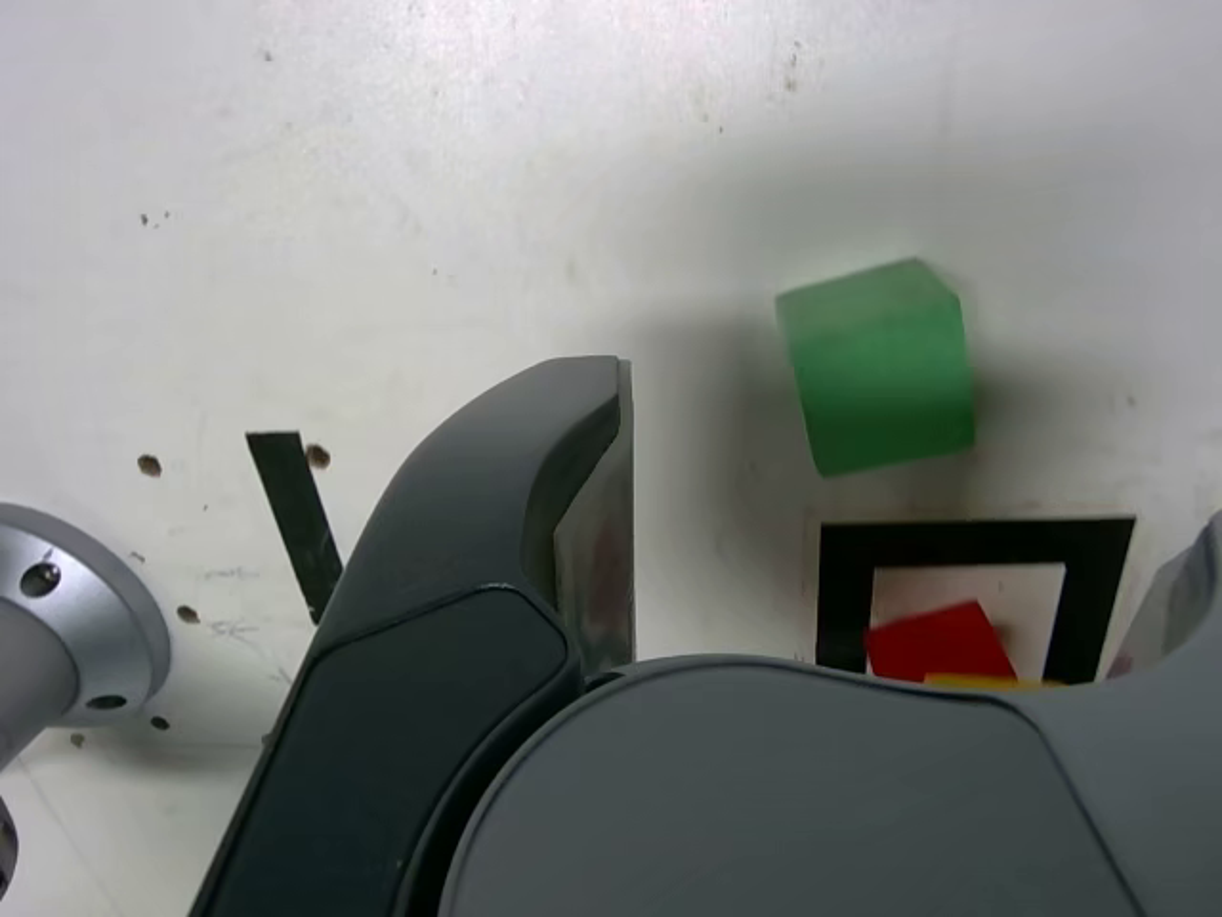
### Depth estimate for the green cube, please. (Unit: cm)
18 centimetres

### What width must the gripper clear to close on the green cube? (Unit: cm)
4 centimetres

